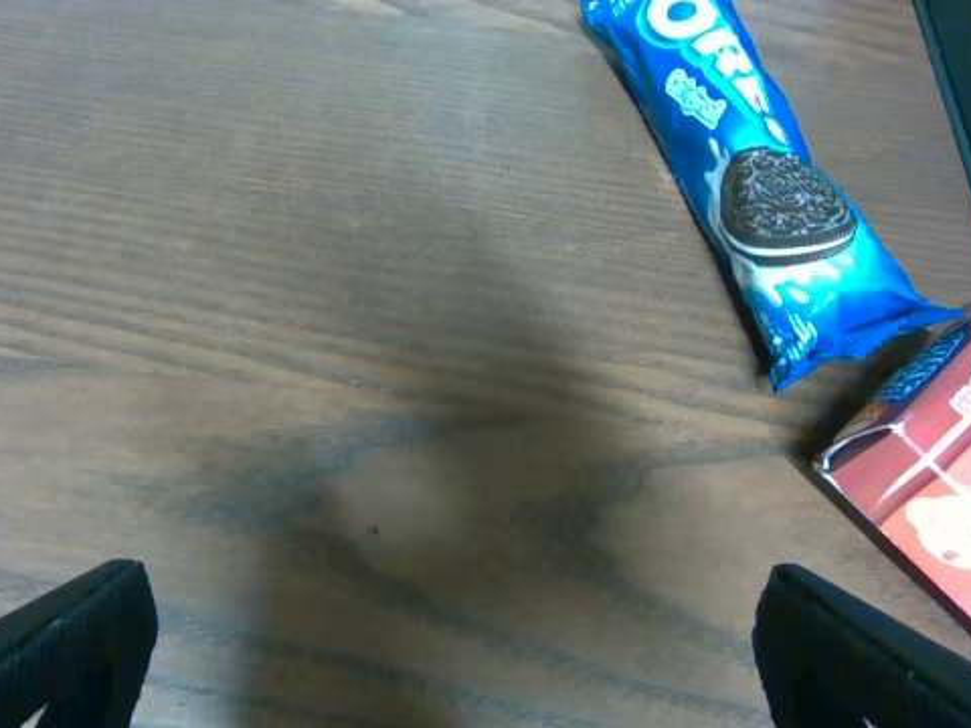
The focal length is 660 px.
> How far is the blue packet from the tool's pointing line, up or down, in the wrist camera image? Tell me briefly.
Estimate: 0.2 inches up.
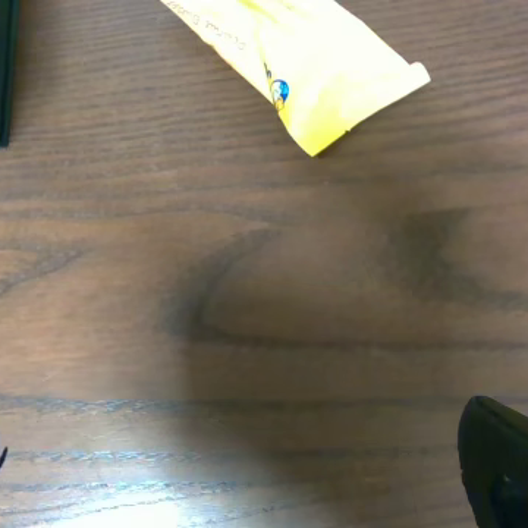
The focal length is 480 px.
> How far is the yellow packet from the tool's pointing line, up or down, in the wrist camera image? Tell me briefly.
Estimate: 2.6 inches up.
